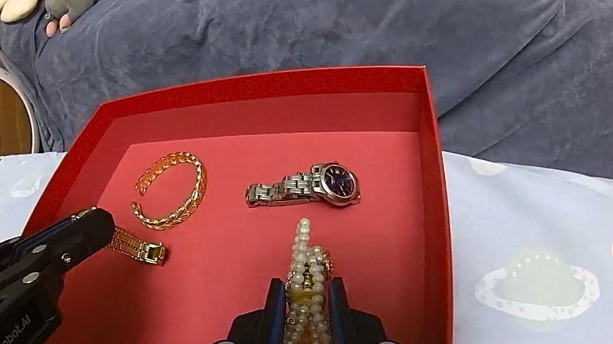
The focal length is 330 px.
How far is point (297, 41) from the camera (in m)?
0.549
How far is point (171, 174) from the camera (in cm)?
22.1
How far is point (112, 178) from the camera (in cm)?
23.5
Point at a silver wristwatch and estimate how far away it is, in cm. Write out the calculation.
Pixel: (306, 186)
Edges: (250, 185), (358, 184)
Size in pixels = √((358 − 250)² + (185 − 184)²) = 108 px
Real size ≈ 6.1 cm
Distance = focal length × real size / size in pixels = 330 × 6.1 / 108 = 18.6 cm
